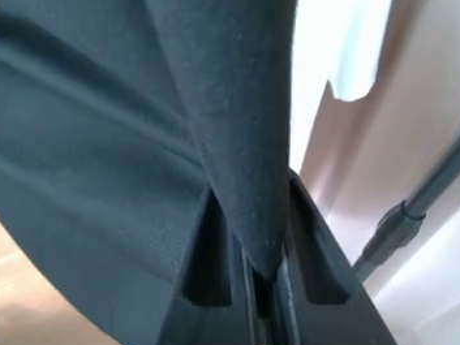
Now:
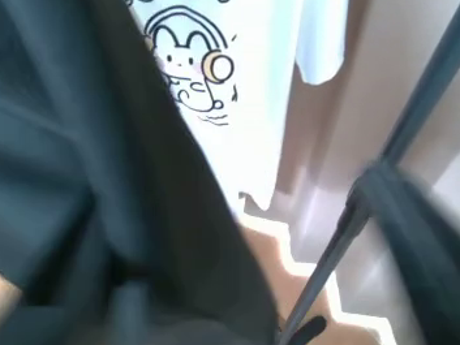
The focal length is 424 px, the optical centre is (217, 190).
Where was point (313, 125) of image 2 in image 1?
[335, 146]
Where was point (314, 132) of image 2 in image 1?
[336, 153]
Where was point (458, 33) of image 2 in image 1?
out of view
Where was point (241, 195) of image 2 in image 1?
hidden
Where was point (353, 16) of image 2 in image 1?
[389, 45]
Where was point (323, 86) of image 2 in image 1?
[350, 110]
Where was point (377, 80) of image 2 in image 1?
[405, 109]
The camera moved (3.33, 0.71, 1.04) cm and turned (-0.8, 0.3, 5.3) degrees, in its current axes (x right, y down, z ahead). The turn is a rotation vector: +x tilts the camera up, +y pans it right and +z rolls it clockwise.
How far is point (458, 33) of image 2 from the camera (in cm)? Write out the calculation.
Match in image 1: out of view, so can't triangulate
Depth by eye ≈ 25.1 cm
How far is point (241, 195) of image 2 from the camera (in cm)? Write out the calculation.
Match in image 1: hidden, so can't triangulate
Depth by eye ≈ 95.7 cm
